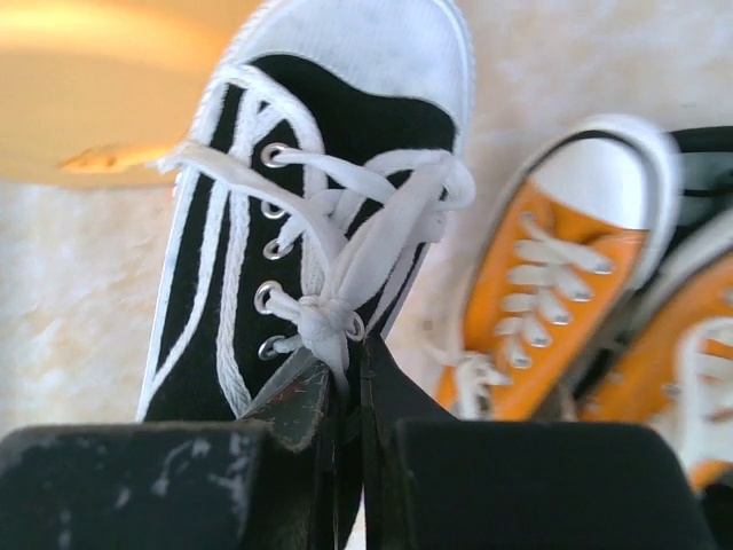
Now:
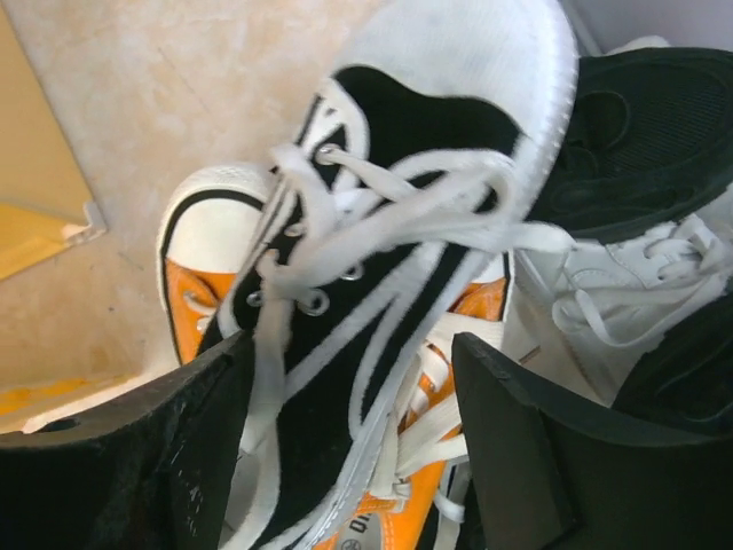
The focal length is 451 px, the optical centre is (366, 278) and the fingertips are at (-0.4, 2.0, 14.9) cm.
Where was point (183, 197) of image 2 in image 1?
[583, 130]
